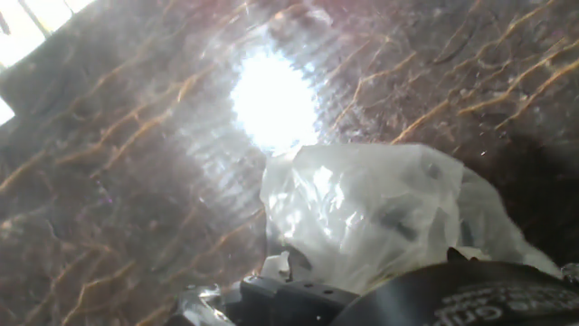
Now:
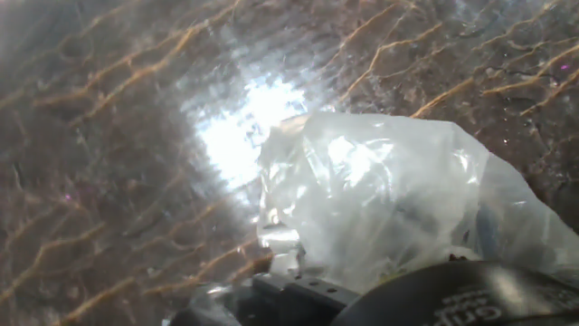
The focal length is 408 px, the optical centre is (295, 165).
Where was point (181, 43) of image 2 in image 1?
[181, 93]
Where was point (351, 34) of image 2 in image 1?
[334, 71]
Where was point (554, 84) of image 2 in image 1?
[524, 98]
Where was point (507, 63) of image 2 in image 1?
[480, 83]
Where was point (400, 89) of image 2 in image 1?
[382, 116]
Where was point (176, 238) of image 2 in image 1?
[198, 268]
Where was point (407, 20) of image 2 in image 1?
[384, 53]
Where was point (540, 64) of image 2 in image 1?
[510, 81]
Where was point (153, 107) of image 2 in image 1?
[162, 154]
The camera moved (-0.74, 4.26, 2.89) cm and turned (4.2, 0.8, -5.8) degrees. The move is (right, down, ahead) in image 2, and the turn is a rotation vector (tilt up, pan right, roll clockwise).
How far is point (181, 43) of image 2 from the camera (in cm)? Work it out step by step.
Match in image 1: (181, 93)
Lens distortion: small
Corrected for the turn = (181, 93) rotated by (-4.2, -0.8, 5.8) degrees = (182, 112)
Parallax in y = 112 - 43 = 69 px
Pixels from centre = 112 - 165 = -53 px
Depth = (focal length * move down - pixels from centre * move ahead) / parallax = (408 * 4.26 - (-53) * 2.89) / 69 = (1738.08 - (-153.17)) / 69 = 1891.25 / 69 = 27.4 cm
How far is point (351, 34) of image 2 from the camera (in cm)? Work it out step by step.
Match in image 1: (334, 71)
Lens distortion: small
Corrected for the turn = (334, 71) rotated by (-4.2, -0.8, 5.8) degrees = (335, 106)
Parallax in y = 106 - 34 = 72 px
Pixels from centre = 106 - 165 = -59 px
Depth = (focal length * move down - pixels from centre * move ahead) / parallax = (408 * 4.26 - (-59) * 2.89) / 72 = (1738.08 - (-170.51)) / 72 = 1908.59 / 72 = 26.5 cm
